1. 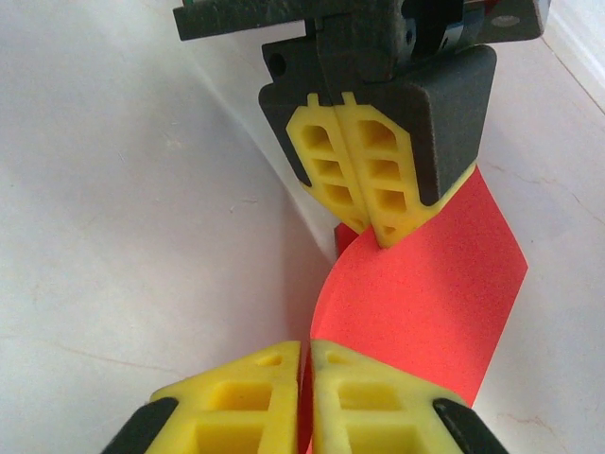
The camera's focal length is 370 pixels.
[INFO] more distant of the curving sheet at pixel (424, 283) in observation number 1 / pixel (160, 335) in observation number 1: curving sheet at pixel (424, 283) in observation number 1
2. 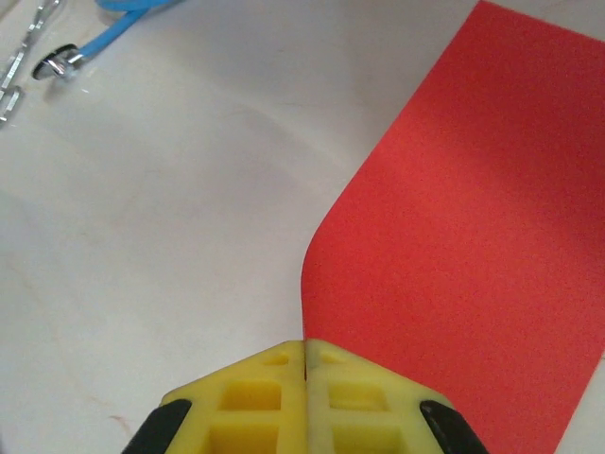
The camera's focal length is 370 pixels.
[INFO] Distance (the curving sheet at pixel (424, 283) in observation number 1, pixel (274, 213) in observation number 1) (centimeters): 7.2
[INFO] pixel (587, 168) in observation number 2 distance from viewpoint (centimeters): 13.7
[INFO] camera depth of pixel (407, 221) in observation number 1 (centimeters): 11.7
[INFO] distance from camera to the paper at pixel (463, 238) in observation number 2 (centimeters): 14.5
